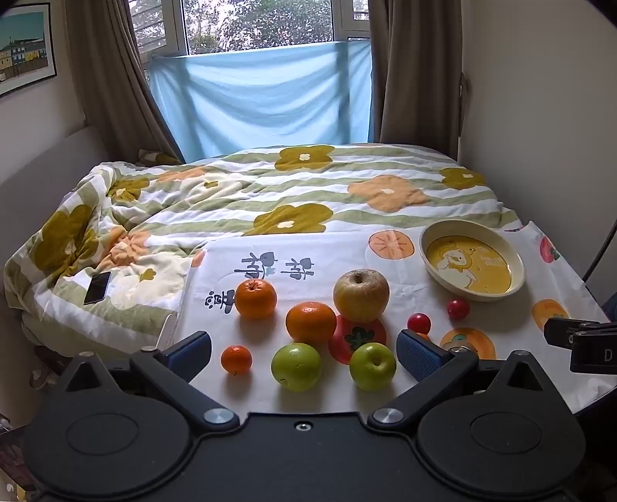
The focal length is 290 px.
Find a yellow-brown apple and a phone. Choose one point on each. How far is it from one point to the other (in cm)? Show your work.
Yellow-brown apple: pixel (361, 295), depth ≈ 34.4 cm
Phone: pixel (99, 281), depth ≈ 75.3 cm
Offset in the image plane ≈ 72.2 cm
Depth offset = 75.3 - 34.4 = 40.9 cm
Total distance = sqrt(offset in the image plane^2 + depth offset^2) = sqrt(72.2^2 + 40.9^2) = 83.0 cm
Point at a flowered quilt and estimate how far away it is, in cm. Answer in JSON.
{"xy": [140, 224], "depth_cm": 99.7}
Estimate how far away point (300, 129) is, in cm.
157.7
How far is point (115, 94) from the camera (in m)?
1.189
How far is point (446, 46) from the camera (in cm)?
105.3
